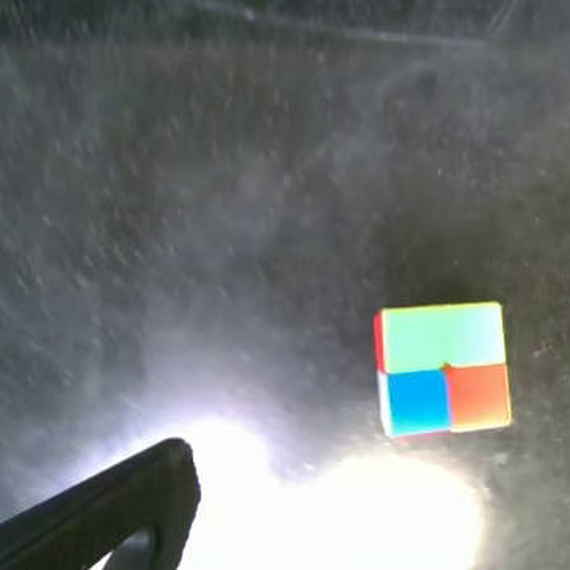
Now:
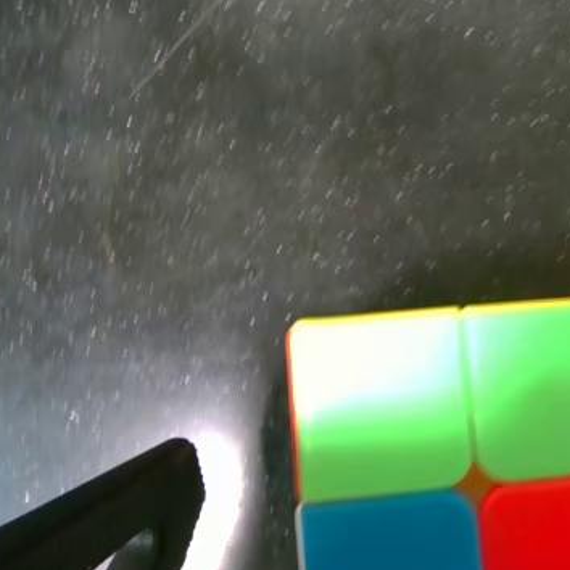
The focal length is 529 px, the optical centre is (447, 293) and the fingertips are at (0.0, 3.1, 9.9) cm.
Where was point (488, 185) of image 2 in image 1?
[447, 249]
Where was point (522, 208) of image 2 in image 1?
[463, 260]
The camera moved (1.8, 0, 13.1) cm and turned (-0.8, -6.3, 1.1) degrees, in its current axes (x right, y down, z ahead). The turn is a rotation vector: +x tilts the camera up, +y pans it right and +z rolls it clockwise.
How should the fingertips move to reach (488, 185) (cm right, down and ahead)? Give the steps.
Same point in image 1: (447, 249)
Lens distortion: small
Corrected for the turn = (447, 249) rotated by (0.8, 6.3, -1.1) degrees = (505, 241)
Parallax in y = 241 - 185 = 56 px
Pixels from centre = 241 - 293 = -52 px
Depth = (focal length * move down - pixels from centre * move ahead) / parallax = (529 * 0 - (-52) * 13.1) / 56 = (0 - (-681.2)) / 56 = 681.2 / 56 = 12.2 cm
Right of the camera = (x - centre x) * depth / focal length = (488 - 447) * 12.2 / 529 = 0.9 cm
Down from the camera = (y - centre y) * depth / focal length = (185 - 293) * 12.2 / 529 = -2.5 cm
Offset = (right, down, depth) - fingertips = (0.9, -2.5, 12.2) - (0.0, 3.1, 9.9) = (0.9, -5.6, 2.3) cm
Between the fingers? no
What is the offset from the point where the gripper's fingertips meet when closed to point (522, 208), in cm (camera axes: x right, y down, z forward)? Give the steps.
Same point in image 1: (463, 260)
Lens distortion: small
Corrected for the turn = (463, 260) rotated by (0.8, 6.3, -1.1) degrees = (521, 251)
Parallax in y = 251 - 208 = 43 px
Pixels from centre = 251 - 293 = -42 px
Depth = (focal length * move down - pixels from centre * move ahead) / parallax = (529 * 0 - (-42) * 13.1) / 43 = (0 - (-550.2)) / 43 = 550.2 / 43 = 12.8 cm
Right of the camera = (x - centre x) * depth / focal length = (522 - 447) * 12.8 / 529 = 1.8 cm
Down from the camera = (y - centre y) * depth / focal length = (208 - 293) * 12.8 / 529 = -2.1 cm
Offset = (right, down, depth) - fingertips = (1.8, -2.1, 12.8) - (0.0, 3.1, 9.9) = (1.8, -5.2, 2.9) cm
Between the fingers? no
